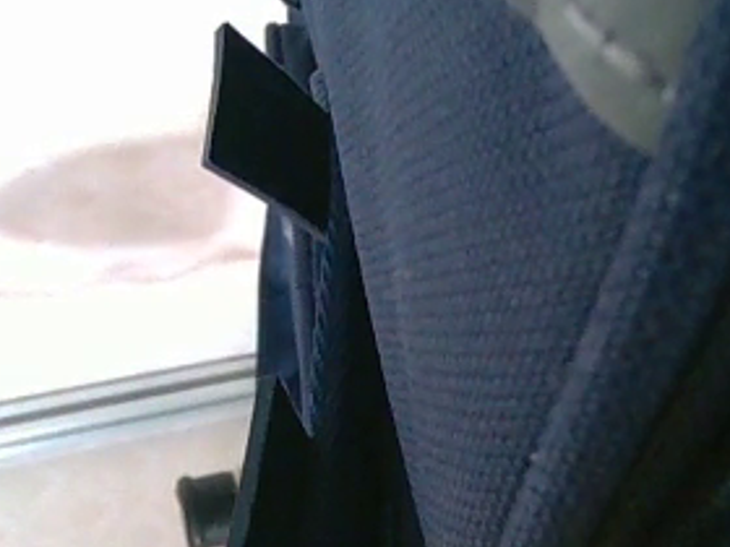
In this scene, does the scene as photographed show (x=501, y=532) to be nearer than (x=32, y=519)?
Yes

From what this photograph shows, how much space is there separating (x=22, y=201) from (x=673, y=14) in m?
0.641

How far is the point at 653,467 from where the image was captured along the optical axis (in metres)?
0.058

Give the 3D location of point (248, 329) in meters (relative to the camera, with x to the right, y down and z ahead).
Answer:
(-0.092, 0.047, 0.860)

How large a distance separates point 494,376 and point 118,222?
65.0 cm

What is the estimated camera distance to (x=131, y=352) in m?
0.837

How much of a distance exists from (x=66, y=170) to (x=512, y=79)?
608 mm

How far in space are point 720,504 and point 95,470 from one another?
0.833 metres

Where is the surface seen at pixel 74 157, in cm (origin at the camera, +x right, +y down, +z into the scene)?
(-16.9, -6.8, 63.5)

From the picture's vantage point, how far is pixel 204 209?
0.715m

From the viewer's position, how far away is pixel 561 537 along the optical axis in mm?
61

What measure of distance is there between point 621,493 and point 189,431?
838 mm

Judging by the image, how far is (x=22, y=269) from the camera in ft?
2.323

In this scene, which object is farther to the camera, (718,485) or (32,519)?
(32,519)

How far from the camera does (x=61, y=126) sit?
613 mm

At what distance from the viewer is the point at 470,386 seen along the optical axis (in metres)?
0.074

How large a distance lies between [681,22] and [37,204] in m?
0.645

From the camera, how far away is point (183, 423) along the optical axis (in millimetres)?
875

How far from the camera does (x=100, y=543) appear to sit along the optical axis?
0.809 m

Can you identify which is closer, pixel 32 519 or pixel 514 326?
pixel 514 326

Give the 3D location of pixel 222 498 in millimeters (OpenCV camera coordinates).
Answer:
(-69, 112, 518)
